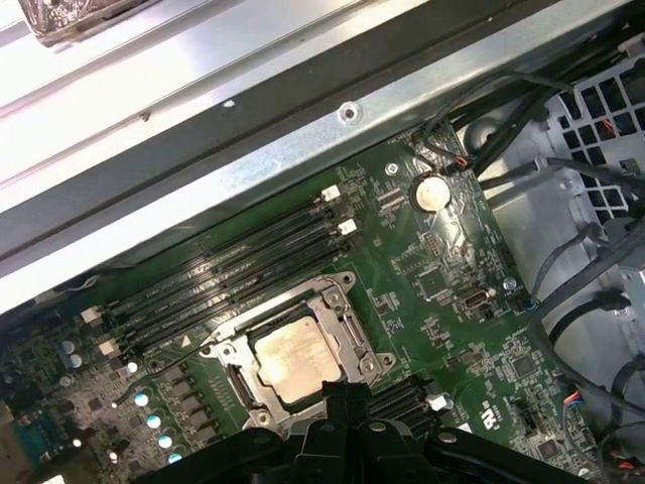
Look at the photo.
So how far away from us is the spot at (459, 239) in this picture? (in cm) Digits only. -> 24.4
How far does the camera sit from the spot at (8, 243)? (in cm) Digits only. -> 8.4
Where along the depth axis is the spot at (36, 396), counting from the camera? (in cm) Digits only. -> 23.5
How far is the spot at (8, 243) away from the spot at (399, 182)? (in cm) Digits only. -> 19.6
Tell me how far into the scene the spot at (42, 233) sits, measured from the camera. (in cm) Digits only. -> 8.4
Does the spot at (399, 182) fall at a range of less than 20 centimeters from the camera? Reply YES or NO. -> NO
